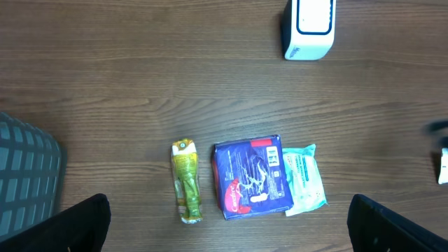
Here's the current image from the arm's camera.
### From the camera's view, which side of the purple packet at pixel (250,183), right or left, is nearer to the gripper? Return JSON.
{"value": "left"}

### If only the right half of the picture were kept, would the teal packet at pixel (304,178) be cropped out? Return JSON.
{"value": "no"}

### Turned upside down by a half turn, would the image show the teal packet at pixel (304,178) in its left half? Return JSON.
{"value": "yes"}

